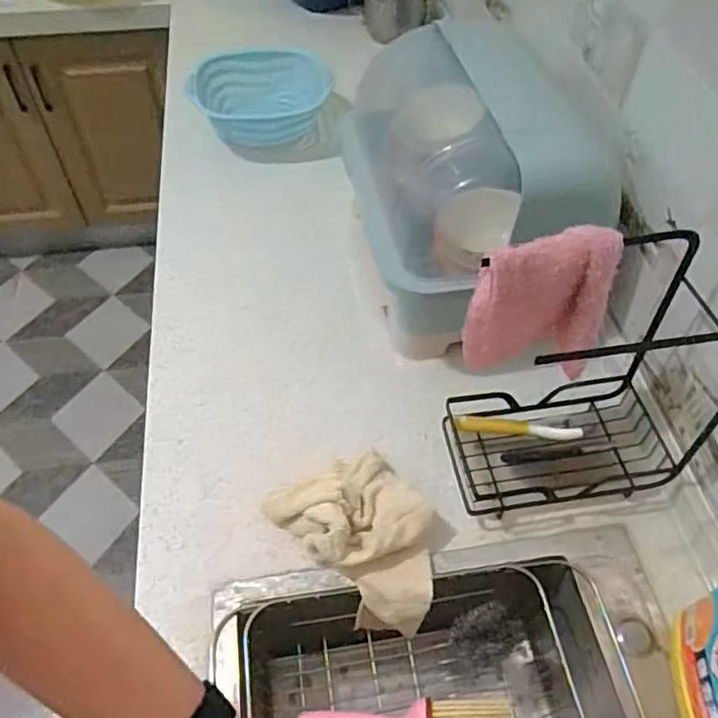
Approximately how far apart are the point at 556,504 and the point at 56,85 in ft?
5.732

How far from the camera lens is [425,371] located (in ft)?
2.778

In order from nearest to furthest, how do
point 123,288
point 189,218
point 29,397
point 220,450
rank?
point 220,450 < point 189,218 < point 29,397 < point 123,288

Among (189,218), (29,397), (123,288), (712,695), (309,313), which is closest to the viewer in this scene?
(712,695)

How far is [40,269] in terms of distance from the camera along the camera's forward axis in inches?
83.83

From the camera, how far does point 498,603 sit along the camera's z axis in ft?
2.168

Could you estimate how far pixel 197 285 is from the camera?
96.6 centimetres

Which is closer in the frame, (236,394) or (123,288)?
(236,394)

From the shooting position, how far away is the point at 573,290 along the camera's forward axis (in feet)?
1.915

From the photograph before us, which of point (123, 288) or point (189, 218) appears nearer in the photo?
point (189, 218)

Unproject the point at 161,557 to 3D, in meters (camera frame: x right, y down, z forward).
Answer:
(-0.209, 0.209, 0.675)

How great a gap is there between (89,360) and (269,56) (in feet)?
3.451

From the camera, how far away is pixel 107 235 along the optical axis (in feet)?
6.816

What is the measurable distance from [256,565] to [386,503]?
0.497 feet

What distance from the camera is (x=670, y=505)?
2.346 feet

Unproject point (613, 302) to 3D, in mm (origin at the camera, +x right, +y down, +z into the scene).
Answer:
(308, -69, 773)

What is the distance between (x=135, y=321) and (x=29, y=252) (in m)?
0.503

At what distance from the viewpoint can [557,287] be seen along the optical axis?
58.1 cm

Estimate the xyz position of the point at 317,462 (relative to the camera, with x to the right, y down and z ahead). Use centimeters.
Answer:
(-4.9, 12.2, 74.9)

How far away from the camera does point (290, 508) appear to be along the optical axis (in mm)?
673

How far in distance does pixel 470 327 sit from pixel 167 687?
1.291 feet

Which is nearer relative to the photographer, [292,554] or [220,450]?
[292,554]

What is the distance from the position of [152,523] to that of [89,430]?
109.0 cm
